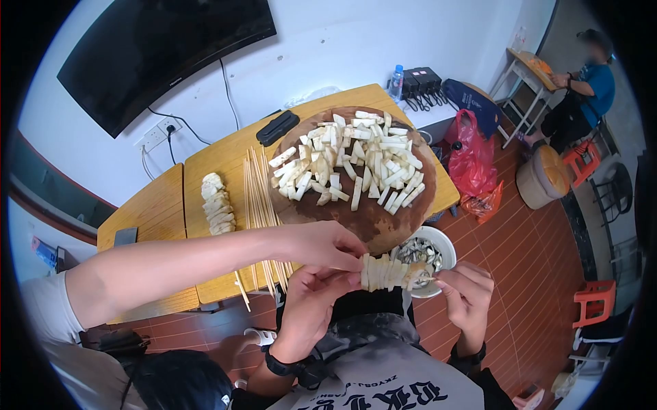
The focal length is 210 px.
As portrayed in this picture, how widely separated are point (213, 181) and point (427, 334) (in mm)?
1143

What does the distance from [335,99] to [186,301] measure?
24.18 inches

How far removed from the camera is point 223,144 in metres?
0.491

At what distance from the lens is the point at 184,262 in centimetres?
17.8

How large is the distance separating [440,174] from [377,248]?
0.222 meters

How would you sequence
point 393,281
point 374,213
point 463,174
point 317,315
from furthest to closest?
point 463,174, point 374,213, point 393,281, point 317,315

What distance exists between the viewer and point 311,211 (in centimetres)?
35.5

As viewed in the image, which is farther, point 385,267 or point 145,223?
point 145,223

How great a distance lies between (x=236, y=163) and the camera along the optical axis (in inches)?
18.03

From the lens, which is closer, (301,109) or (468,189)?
(301,109)

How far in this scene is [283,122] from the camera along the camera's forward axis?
464 mm

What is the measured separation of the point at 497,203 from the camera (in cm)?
103.3

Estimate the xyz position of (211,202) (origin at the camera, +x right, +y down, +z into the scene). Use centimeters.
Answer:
(-24.7, -0.1, 38.8)

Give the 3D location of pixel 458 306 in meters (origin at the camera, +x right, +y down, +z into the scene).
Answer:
(0.176, 0.142, 0.227)

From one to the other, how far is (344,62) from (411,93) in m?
0.388

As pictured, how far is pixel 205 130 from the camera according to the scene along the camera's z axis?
0.756m

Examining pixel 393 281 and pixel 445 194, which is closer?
pixel 393 281

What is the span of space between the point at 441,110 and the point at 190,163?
3.760 ft

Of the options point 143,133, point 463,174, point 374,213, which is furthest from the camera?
point 463,174

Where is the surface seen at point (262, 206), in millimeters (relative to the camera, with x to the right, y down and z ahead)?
(-139, 6, 417)

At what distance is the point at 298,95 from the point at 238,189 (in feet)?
1.949

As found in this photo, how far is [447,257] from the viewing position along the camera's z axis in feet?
3.145

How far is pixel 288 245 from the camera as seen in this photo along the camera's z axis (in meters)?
0.208
